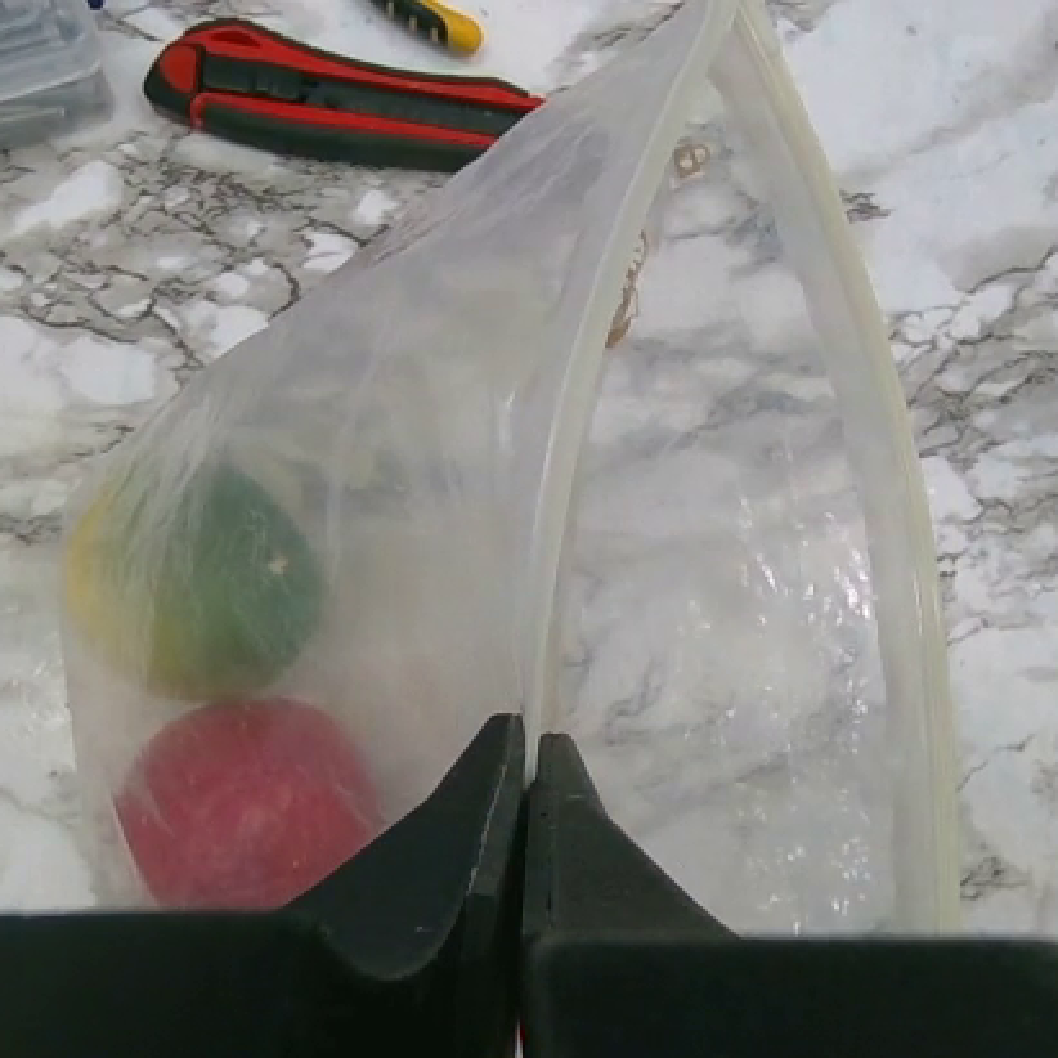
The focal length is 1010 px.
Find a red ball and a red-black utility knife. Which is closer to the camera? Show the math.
Red ball: at (248, 799), depth ≈ 27.4 cm
Red-black utility knife: at (232, 78), depth ≈ 34.2 cm
Comparison: 27.4 < 34.2
Answer: red ball
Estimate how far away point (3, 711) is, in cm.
32.8
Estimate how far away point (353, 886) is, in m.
0.085
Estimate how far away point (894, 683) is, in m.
0.379
